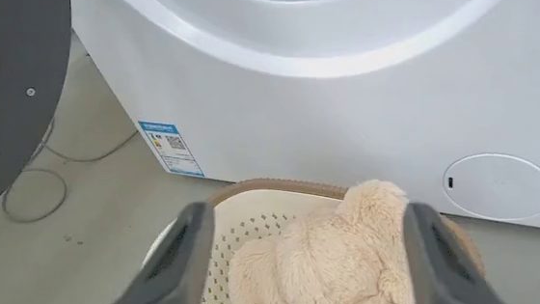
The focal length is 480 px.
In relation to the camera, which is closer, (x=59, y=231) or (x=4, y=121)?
(x=4, y=121)

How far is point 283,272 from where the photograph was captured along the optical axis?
0.438 meters

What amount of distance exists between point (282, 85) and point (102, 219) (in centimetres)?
43.7

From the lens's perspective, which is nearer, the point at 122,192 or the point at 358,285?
the point at 358,285

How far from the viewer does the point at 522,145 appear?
45.1cm

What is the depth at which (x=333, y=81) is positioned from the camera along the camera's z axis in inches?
19.34

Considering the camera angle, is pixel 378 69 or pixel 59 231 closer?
pixel 378 69

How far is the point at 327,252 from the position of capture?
0.421 meters

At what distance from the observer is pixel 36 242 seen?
0.805m

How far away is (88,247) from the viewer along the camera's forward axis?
0.758 metres

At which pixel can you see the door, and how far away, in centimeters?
(12, 68), 46.8 centimeters

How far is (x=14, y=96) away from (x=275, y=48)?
0.857 ft

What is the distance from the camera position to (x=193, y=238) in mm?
98

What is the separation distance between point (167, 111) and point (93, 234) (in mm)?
271

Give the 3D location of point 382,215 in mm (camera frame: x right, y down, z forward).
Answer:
(100, 56, 415)

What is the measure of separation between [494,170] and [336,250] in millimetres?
201

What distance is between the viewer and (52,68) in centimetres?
49.5

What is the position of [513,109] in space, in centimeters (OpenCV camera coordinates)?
(22.4, -4.0, 42.7)
